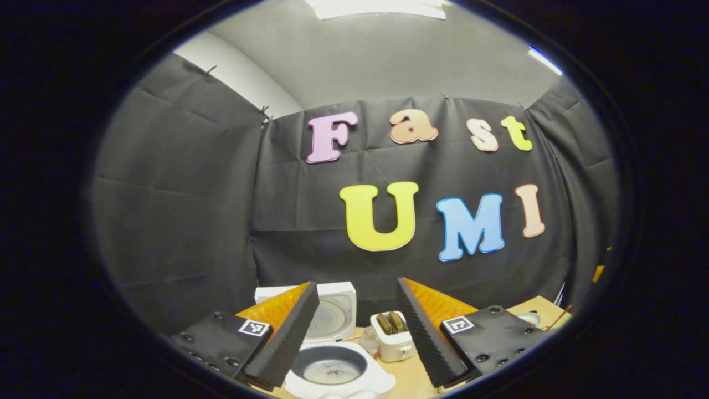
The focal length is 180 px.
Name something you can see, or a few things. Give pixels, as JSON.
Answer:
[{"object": "white rice cooker", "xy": [354, 379]}, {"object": "white toaster", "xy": [394, 338]}]

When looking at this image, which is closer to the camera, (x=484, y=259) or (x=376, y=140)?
(x=484, y=259)

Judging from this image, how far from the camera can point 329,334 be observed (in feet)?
1.27

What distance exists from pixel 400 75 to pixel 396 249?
2374mm

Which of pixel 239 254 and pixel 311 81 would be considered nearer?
pixel 239 254

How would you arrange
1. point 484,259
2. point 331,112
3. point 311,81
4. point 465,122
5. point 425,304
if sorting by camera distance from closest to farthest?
point 425,304, point 484,259, point 465,122, point 331,112, point 311,81

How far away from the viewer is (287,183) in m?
0.89

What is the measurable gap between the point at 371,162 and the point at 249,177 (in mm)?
686

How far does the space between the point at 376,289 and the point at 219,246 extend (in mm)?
765

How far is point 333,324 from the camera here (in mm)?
387

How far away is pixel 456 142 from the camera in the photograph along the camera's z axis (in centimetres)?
77.0

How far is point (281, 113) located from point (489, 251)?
2355 mm

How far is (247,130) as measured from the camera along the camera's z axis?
860 millimetres

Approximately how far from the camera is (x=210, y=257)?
1.832 feet

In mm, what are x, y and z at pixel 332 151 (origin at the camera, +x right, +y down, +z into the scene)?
(-116, -311, 889)

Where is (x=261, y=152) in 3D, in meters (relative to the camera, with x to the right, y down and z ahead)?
(-0.586, -0.370, 0.970)

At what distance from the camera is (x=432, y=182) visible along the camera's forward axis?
0.76 m

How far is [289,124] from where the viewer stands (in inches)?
39.30
